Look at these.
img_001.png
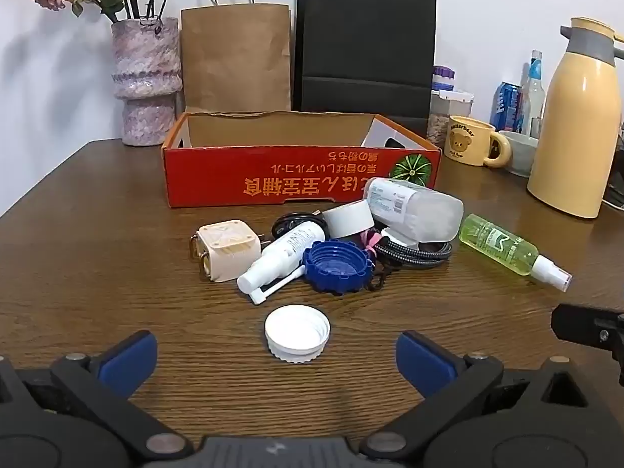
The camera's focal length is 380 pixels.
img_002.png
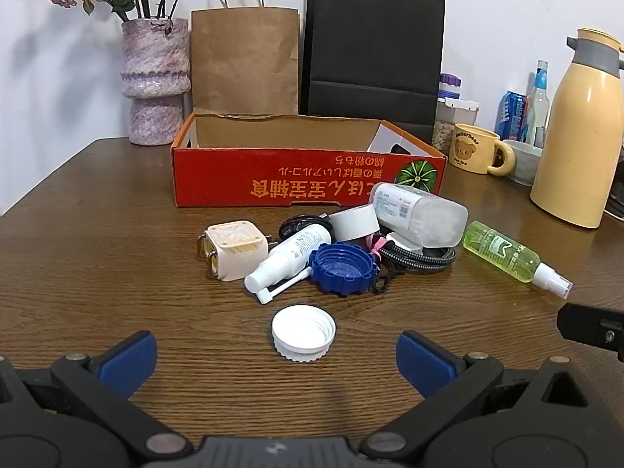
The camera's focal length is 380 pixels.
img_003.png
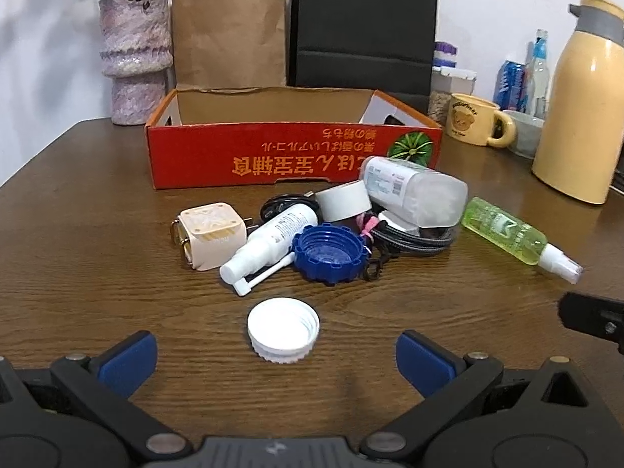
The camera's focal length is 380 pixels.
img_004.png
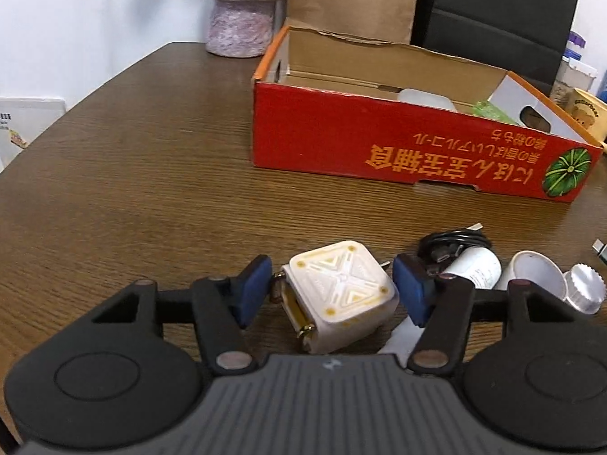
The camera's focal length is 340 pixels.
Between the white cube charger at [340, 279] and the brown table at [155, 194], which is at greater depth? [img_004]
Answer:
the brown table
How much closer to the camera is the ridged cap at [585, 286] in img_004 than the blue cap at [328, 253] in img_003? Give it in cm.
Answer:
10.7 centimeters
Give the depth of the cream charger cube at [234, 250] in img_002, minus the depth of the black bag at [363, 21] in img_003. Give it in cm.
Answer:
-26.3 centimeters
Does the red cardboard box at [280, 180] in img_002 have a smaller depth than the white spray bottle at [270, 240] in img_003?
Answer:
no
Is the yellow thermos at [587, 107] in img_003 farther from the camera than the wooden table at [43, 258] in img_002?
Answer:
yes
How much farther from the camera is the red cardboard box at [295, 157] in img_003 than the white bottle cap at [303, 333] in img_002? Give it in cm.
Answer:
15.7 centimeters
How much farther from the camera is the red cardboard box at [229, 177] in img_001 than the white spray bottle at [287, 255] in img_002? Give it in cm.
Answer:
11.1 centimeters
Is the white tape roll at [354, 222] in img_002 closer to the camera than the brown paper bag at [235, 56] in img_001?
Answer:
yes
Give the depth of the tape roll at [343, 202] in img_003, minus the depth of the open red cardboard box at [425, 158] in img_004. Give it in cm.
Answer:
5.6 centimeters
